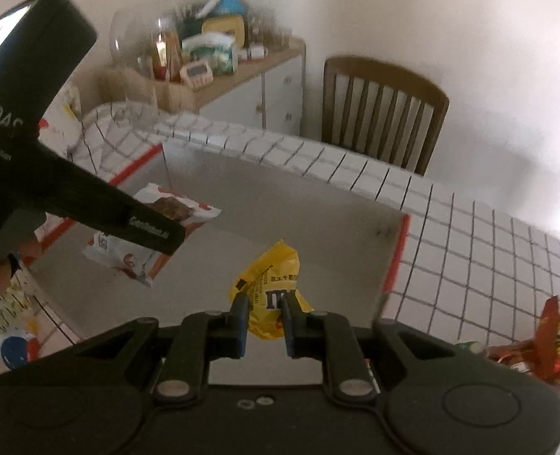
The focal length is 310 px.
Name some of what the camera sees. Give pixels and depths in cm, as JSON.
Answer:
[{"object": "yellow candy bag", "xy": [267, 276], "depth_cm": 13.5}, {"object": "white box", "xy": [394, 251], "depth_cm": 21.3}]

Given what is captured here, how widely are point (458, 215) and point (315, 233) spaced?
0.24 metres

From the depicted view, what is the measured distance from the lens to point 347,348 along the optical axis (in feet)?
0.24

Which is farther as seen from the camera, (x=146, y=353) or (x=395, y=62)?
(x=395, y=62)

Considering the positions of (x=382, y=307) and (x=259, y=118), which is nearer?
(x=382, y=307)

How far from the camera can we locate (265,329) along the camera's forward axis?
12.6 centimetres

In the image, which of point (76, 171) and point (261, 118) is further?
point (261, 118)

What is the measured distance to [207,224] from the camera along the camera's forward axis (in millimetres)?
367

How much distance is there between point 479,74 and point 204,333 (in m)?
1.04

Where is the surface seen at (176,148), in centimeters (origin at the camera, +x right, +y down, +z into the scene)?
(-11.2, -8.6, 31.4)

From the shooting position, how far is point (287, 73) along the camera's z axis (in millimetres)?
884

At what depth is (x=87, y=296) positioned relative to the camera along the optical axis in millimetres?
276

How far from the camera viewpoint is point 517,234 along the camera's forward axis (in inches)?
14.34

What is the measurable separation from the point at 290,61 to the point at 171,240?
0.89 meters

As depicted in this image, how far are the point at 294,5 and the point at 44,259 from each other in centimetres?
103.9

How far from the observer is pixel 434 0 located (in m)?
0.65

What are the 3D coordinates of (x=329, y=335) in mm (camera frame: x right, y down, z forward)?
(14, 30, 82)

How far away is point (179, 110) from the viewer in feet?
1.90
